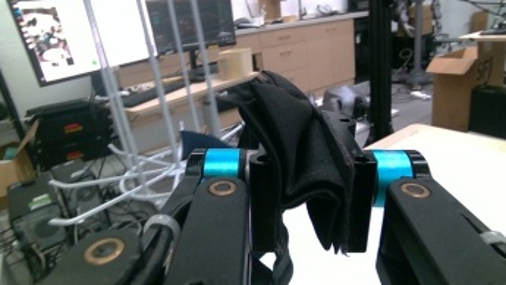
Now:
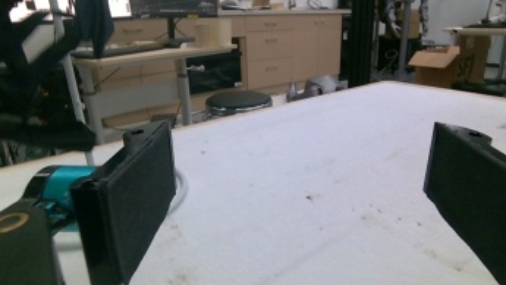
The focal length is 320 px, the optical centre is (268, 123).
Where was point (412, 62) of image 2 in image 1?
[430, 69]
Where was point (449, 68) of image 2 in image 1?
[468, 74]
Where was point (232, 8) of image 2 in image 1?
[246, 26]
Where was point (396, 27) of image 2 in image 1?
[409, 27]
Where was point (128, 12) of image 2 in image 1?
[154, 52]
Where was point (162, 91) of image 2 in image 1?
[189, 120]
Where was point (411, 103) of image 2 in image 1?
[445, 170]
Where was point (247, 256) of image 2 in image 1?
out of view
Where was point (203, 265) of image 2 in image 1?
out of view
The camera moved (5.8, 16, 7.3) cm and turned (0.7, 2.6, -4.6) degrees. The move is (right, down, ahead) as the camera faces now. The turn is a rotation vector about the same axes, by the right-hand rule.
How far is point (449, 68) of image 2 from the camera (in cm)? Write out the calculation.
Match in image 1: (468, 74)
Lens distortion: small
Corrected for the turn = (468, 74) rotated by (-0.7, -2.6, 4.6) degrees = (451, 94)
Shift in y = 94 - 68 = 26 px
Pixels from centre = 94 - 123 = -29 px
Depth = (focal length · move down - pixels from centre · move ahead) / shift = (320 · 16 - (-29) · 7.3) / 26 = (5120 - (-211.7)) / 26 = 5331.7 / 26 = 205.1 cm
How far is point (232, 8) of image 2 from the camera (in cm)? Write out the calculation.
Match in image 1: (246, 26)
Lens distortion: small
Corrected for the turn = (246, 26) rotated by (-0.7, -2.6, 4.6) degrees = (239, 28)
Shift in y = 28 - 8 = 20 px
Pixels from centre = 28 - 123 = -95 px
Depth = (focal length · move down - pixels from centre · move ahead) / shift = (320 · 16 - (-95) · 7.3) / 20 = (5120 - (-693.5)) / 20 = 5813.5 / 20 = 290.7 cm
